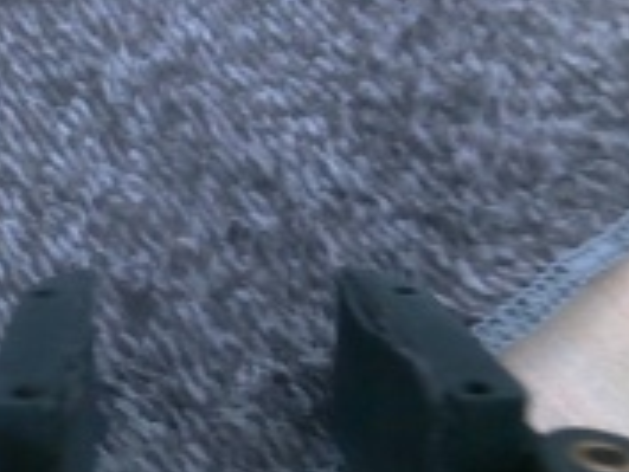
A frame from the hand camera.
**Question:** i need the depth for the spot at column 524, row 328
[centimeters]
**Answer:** 10.7cm

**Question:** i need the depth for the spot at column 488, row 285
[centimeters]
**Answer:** 11.0cm

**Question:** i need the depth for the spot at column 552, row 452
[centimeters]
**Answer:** 7.2cm

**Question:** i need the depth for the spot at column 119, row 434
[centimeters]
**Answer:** 9.0cm

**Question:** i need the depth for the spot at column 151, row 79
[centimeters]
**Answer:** 12.8cm

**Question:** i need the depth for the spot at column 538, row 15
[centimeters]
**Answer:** 15.3cm

